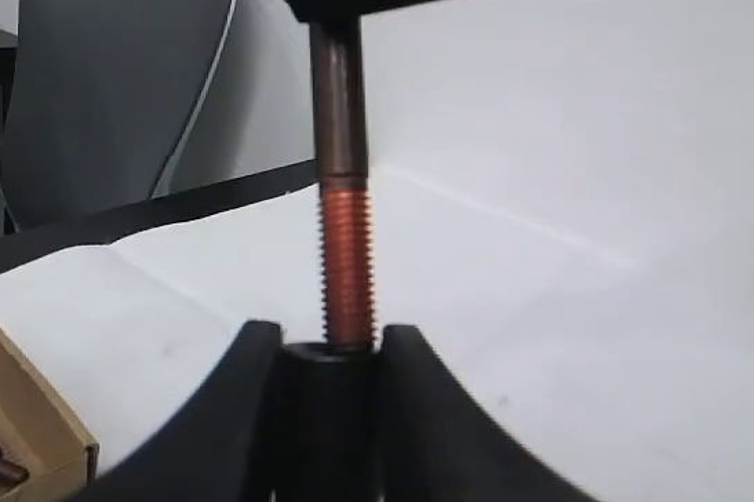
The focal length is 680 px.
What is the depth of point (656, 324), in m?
0.569
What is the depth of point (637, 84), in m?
0.667
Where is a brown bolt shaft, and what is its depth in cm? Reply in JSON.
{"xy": [338, 69], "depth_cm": 11.2}
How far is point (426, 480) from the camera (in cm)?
7.8
